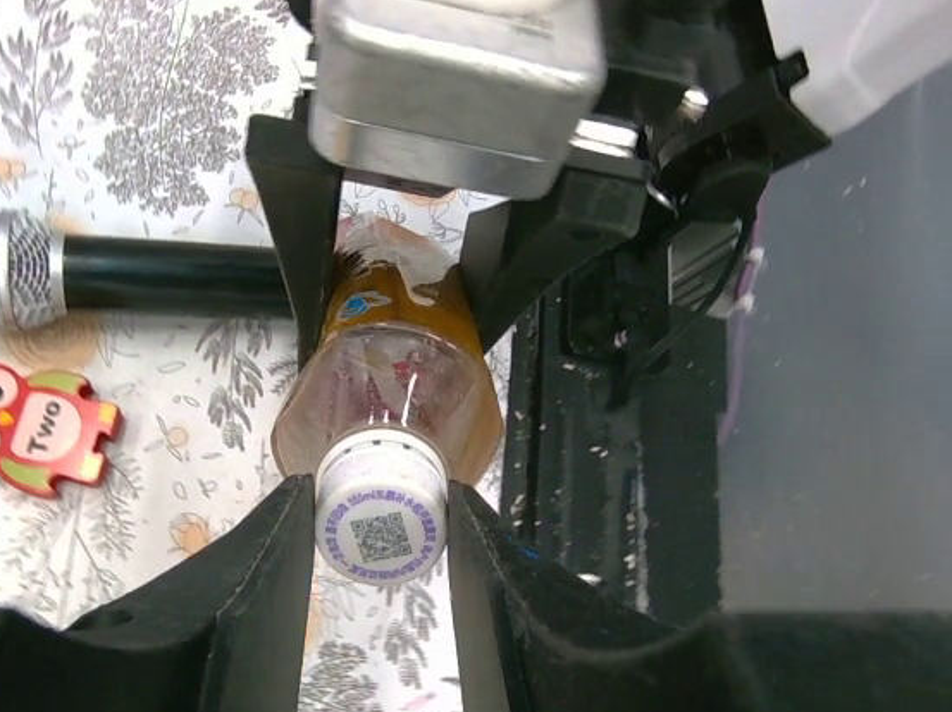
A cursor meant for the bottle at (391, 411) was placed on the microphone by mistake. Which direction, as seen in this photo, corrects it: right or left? right
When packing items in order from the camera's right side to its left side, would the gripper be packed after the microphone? no
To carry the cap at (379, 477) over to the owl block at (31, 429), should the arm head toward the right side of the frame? no
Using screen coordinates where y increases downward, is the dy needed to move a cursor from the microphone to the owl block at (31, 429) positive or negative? positive
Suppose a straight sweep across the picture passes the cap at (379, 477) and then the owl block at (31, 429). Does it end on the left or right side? left
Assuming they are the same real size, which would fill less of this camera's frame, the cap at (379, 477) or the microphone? the microphone
